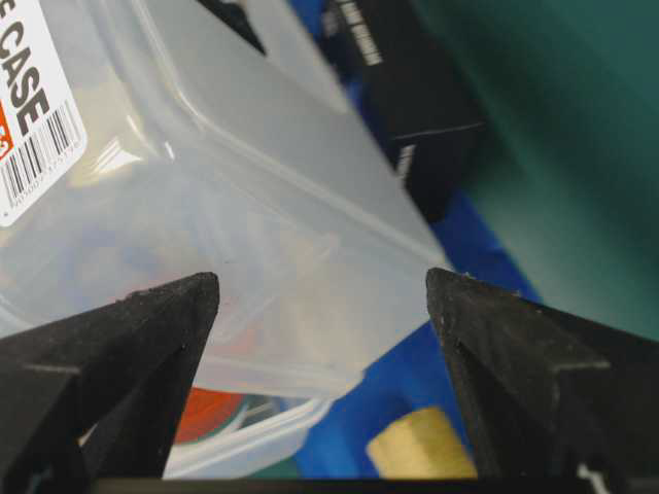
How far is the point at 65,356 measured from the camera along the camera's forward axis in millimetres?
92

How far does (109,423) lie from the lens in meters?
0.12

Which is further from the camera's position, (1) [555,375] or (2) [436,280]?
(2) [436,280]

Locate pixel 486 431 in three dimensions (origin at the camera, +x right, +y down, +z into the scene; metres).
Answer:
(0.029, 0.032, 0.121)

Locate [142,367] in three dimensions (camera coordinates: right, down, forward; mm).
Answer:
(-30, 18, 110)

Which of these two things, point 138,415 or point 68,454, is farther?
point 138,415

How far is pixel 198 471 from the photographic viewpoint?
289mm

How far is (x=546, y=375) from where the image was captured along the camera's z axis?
9.2 centimetres

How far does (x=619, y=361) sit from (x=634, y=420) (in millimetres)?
13

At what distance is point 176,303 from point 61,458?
0.154 ft

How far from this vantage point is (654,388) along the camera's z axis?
82 mm

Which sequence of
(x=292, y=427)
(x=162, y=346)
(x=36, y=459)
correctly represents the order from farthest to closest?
(x=292, y=427) → (x=162, y=346) → (x=36, y=459)

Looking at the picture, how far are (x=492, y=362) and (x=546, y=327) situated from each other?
0.01 m

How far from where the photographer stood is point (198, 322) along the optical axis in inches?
5.65

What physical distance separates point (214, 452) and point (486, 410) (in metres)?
0.19

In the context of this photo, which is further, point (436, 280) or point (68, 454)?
point (436, 280)

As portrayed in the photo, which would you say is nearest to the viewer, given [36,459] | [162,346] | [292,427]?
[36,459]

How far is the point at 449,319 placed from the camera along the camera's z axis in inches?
5.44

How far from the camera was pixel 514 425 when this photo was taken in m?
0.12

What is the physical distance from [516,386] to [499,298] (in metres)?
0.02

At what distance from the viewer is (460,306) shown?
130 millimetres

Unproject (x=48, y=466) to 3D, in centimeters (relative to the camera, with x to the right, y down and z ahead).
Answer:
(-3.3, 2.5, 8.0)

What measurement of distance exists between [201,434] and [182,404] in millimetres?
173
